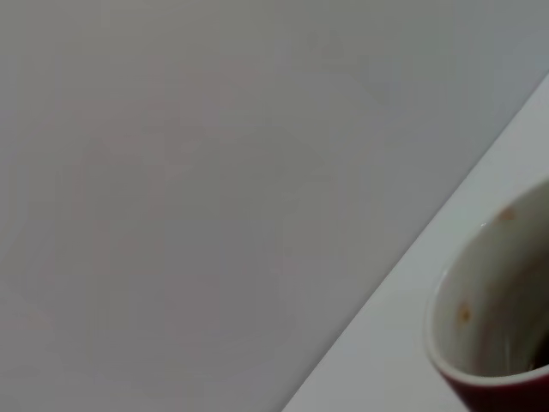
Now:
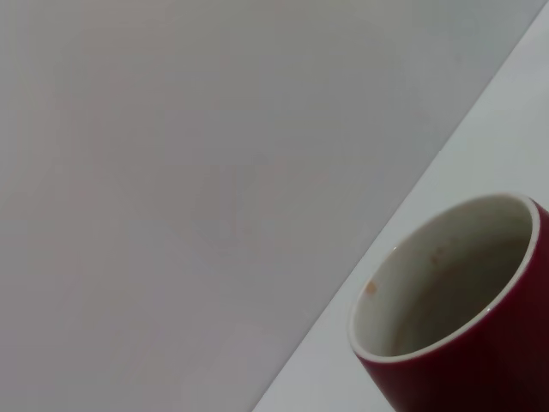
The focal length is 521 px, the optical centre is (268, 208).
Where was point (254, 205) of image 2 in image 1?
[400, 50]
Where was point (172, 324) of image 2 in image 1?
[321, 170]
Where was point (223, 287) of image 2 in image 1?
[369, 135]
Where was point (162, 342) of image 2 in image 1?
[312, 187]
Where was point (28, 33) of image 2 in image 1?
out of view
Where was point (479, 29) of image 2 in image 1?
out of view
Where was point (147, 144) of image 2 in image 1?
out of view
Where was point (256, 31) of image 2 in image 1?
out of view
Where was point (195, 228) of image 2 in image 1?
[341, 75]
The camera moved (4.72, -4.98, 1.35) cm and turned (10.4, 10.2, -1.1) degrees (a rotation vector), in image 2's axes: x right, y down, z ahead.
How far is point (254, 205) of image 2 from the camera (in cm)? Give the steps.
Match in image 1: (400, 50)
Lens distortion: small
Without the rotation = (400, 50) rotated by (-10.4, -10.2, 1.1) degrees = (303, 154)
Disparity in y = 154 − 205 = -51 px
Pixels from centre = 154 − 208 = -54 px
Depth = (focal length × move down − pixels from centre × move ahead) ÷ disparity = (521 × (-4.98) − (-54) × 1.35) ÷ (-51) = (-2594.58 − (-72.9)) ÷ (-51) = -2521.68 ÷ (-51) = 49.4 cm
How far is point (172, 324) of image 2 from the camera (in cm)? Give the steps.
Match in image 1: (321, 170)
Lens distortion: small
Without the rotation = (321, 170) rotated by (-10.4, -10.2, 1.1) degrees = (228, 265)
Disparity in y = 265 − 324 = -59 px
Pixels from centre = 265 − 208 = 57 px
Depth = (focal length × move down − pixels from centre × move ahead) ÷ disparity = (521 × (-4.98) − 57 × 1.35) ÷ (-59) = (-2594.58 − 76.95) ÷ (-59) = -2671.53 ÷ (-59) = 45.3 cm
